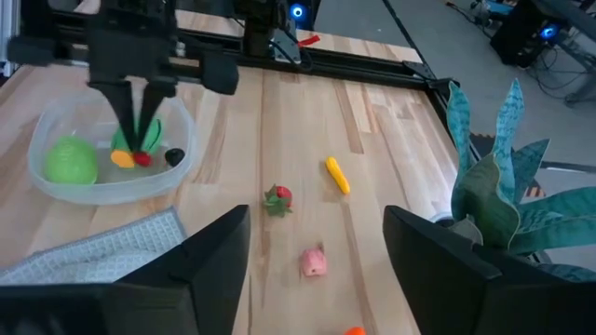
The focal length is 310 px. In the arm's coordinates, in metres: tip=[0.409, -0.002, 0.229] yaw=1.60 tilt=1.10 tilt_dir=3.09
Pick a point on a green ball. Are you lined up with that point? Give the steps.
Green ball: pixel (71, 157)
Where the gripper would land if lowered straight down: below the image
Error right in the image ≈ -0.221 m
Error up in the image ≈ 0.159 m
Image right, in the arm's axes = (cos(yaw), sin(yaw)) = (cos(1.60), sin(1.60)) = (-0.029, 1.000)
Image up, in the arm's axes = (-sin(yaw), cos(yaw)) = (-1.000, -0.029)
Move = error right × image right + error up × image up = -0.221 × (-0.029, 1.000) + 0.159 × (-1.000, -0.029) = (-0.153, -0.226) m
Goal = tip + move = (0.409, -0.002) + (-0.153, -0.226) = (0.256, -0.228) m
Distance to move = √((-0.153)² + (-0.226)²) = 0.273 m
Lined up (within 0.02 m)? 0.273 ≥ 0.02, so no
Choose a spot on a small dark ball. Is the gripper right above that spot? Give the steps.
Small dark ball: pixel (174, 154)
Where the gripper would land if lowered straight down: below the image
Error right in the image ≈ -0.131 m
Error up in the image ≈ 0.207 m
Image right, in the arm's axes = (cos(yaw), sin(yaw)) = (cos(1.60), sin(1.60)) = (-0.029, 1.000)
Image up, in the arm's axes = (-sin(yaw), cos(yaw)) = (-1.000, -0.029)
Move = error right × image right + error up × image up = -0.131 × (-0.029, 1.000) + 0.207 × (-1.000, -0.029) = (-0.203, -0.137) m
Goal = tip + move = (0.409, -0.002) + (-0.203, -0.137) = (0.206, -0.139) m
Distance to move = √((-0.203)² + (-0.137)²) = 0.245 m
Lined up (within 0.02 m)? 0.245 ≥ 0.02, so no
